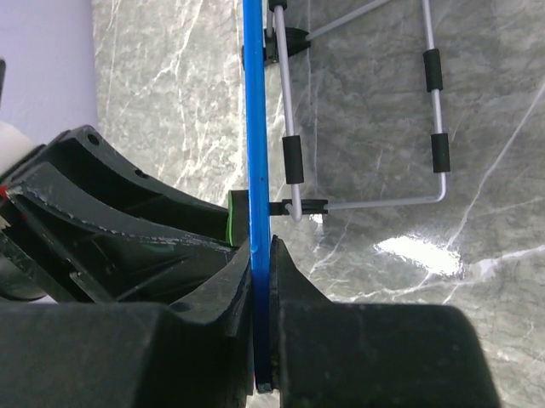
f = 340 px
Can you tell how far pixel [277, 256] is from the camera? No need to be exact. 12 centimeters
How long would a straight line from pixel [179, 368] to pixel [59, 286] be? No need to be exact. 17 centimeters
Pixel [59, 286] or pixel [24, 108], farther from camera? pixel [24, 108]
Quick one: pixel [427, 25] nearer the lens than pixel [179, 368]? no
